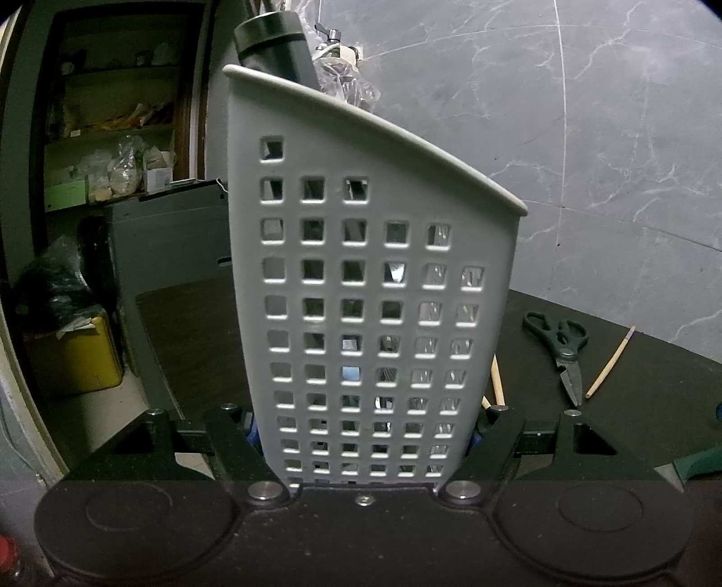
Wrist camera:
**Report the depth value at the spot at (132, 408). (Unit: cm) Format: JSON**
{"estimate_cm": 109.9}

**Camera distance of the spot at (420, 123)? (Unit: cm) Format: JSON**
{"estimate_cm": 55.4}

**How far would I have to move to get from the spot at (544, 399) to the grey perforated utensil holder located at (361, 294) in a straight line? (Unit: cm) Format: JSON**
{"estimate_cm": 21.6}

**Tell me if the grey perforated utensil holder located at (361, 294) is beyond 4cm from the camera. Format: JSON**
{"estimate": true}

